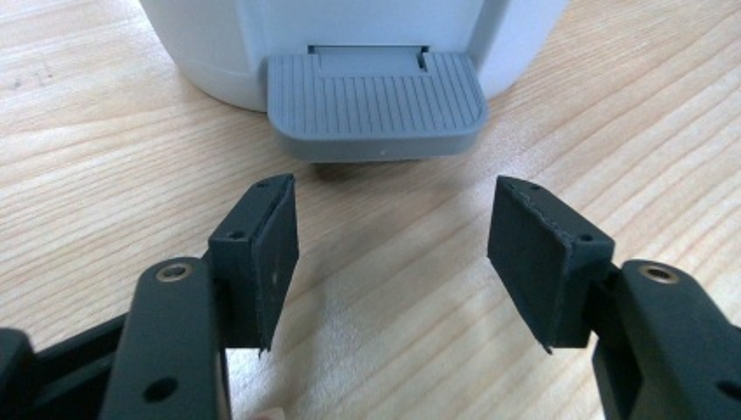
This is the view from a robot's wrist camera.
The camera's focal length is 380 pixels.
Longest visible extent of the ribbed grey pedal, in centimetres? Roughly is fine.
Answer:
Approx. 7cm.
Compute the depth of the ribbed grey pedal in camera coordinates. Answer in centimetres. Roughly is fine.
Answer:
Approx. 11cm.
